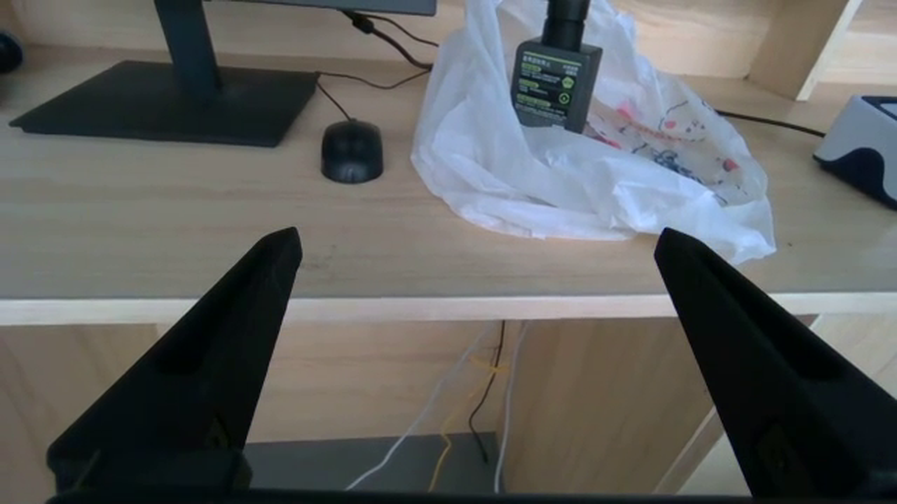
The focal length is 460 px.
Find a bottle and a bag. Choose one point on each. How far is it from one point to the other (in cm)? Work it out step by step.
Bottle: at (558, 63), depth ≈ 36.8 cm
Bag: at (659, 170), depth ≈ 26.7 cm
Offset across the image ≈ 11.0 cm
Depth offset = 36.8 - 26.7 = 10.1 cm
Distance = √(offset across the image² + depth offset²) = √(11.0² + 10.1²) = 14.9 cm
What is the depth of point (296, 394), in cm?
105.9
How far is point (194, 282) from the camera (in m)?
0.267
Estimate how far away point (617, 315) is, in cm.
29.0
